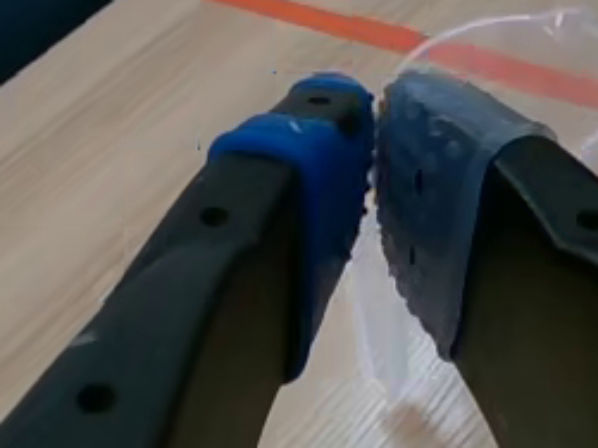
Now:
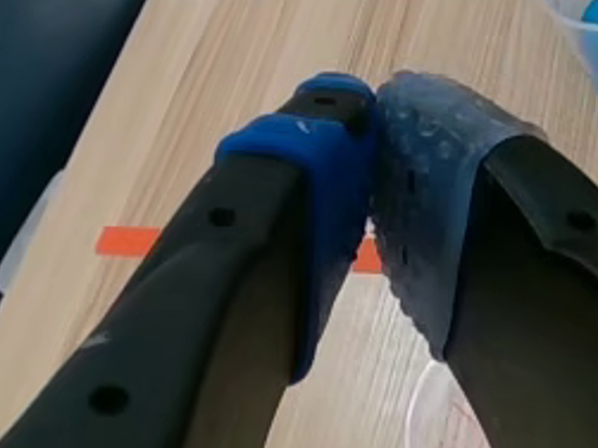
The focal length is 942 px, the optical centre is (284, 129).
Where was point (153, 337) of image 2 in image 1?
on the gripper
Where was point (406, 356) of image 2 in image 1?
hidden
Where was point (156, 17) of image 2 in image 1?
out of view
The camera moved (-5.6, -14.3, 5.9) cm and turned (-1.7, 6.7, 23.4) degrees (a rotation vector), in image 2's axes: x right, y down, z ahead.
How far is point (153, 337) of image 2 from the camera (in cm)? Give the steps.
Match in image 1: it moves with the camera, so can't triangulate
Estimated depth ≈ 7.7 cm
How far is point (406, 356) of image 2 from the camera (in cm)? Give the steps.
Match in image 1: hidden, so can't triangulate
Estimated depth ≈ 44.0 cm
